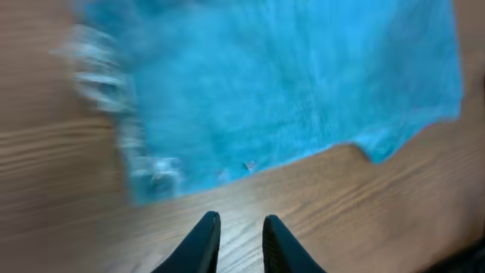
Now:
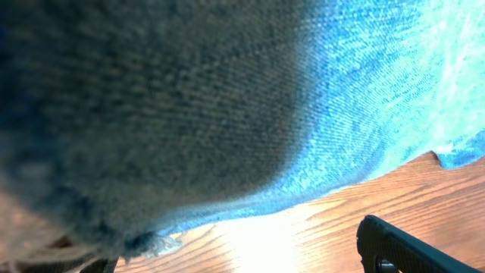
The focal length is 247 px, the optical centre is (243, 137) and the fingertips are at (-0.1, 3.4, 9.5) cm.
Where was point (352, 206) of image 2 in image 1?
[308, 209]
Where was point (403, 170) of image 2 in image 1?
[341, 171]
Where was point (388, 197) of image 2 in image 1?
[335, 197]
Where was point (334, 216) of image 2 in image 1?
[295, 220]
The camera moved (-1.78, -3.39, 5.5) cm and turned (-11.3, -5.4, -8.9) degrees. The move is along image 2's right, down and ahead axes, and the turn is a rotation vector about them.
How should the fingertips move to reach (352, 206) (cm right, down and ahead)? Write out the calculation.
Same point in image 1: (308, 209)
Lens distortion: small
Without the rotation = (308, 209) rotated by (11.3, 5.4, 8.9) degrees = (322, 170)
Parallax in y = 170 - 206 = -36 px
Pixels from centre = 170 - 137 = 33 px
Depth = (focal length · move down - pixels from centre · move ahead) / parallax = (247 · (-3.39) - 33 · 5.5) / (-36) = (-837.33 - 181.5) / (-36) = -1018.83 / (-36) = 28.3 cm
Right of the camera = (x - centre x) · depth / focal length = (352 - 243) · 28.3 / 247 = 12.5 cm
Down from the camera = (y - centre y) · depth / focal length = (206 - 137) · 28.3 / 247 = 7.9 cm
Offset = (right, down, depth) - fingertips = (12.5, 7.9, 28.3) - (-0.1, 3.4, 9.5) = (12.6, 4.5, 18.8) cm
Between the fingers? no
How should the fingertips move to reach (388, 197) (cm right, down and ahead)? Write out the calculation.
Same point in image 1: (335, 197)
Lens distortion: small
Without the rotation = (335, 197) rotated by (11.3, 5.4, 8.9) degrees = (352, 164)
Parallax in x = 352 - 388 = -36 px
Pixels from centre = 352 - 243 = 109 px
Depth = (focal length · move right - pixels from centre · move ahead) / parallax = (247 · (-1.78) - 109 · 5.5) / (-36) = (-439.66 - 599.5) / (-36) = -1039.16 / (-36) = 28.9 cm
Right of the camera ≈ 17.1 cm
Down from the camera ≈ 7.1 cm
Offset = (right, down, depth) - fingertips = (17.1, 7.1, 28.9) - (-0.1, 3.4, 9.5) = (17.2, 3.7, 19.4) cm
Between the fingers? no
